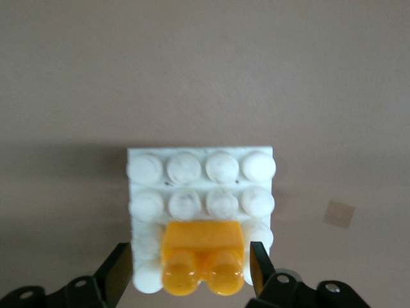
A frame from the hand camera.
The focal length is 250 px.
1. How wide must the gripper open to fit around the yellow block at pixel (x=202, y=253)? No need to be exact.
59 mm
